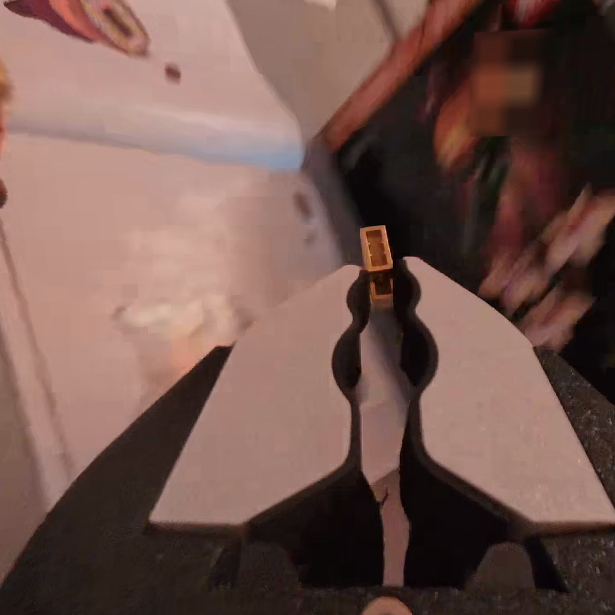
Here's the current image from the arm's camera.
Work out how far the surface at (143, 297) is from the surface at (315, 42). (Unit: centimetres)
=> ~31.2 centimetres
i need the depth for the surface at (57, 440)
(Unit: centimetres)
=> ~17.7 centimetres
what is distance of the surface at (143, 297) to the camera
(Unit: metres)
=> ~0.218 metres
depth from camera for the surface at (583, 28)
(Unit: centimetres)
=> ~20.6 centimetres
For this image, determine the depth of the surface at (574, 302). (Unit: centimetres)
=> ~21.7 centimetres
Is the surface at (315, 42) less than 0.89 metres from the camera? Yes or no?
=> yes
